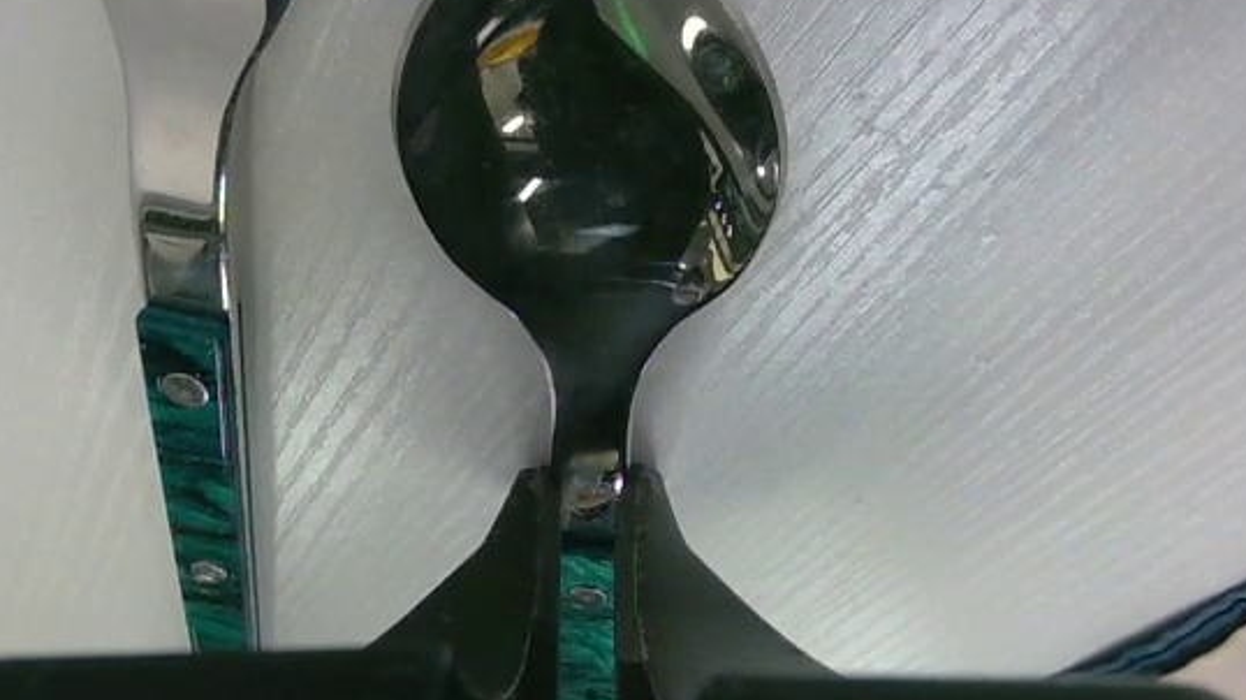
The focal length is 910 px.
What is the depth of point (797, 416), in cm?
13.7
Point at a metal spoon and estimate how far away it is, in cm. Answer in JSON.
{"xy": [587, 119], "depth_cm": 10.2}
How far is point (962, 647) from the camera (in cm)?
17.4
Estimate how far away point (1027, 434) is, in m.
0.137
